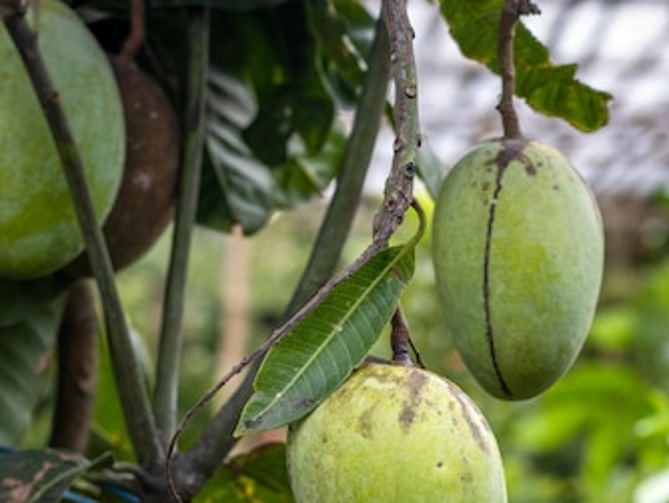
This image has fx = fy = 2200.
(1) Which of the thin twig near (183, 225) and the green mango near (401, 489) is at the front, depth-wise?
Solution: The green mango.
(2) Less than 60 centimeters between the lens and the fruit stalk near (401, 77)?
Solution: No.
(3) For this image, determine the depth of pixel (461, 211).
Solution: 95.6 centimeters.
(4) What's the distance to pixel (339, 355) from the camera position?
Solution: 86.1 centimeters.
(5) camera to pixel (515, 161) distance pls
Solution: 95.3 centimeters.
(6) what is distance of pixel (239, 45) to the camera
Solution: 117.9 centimeters.
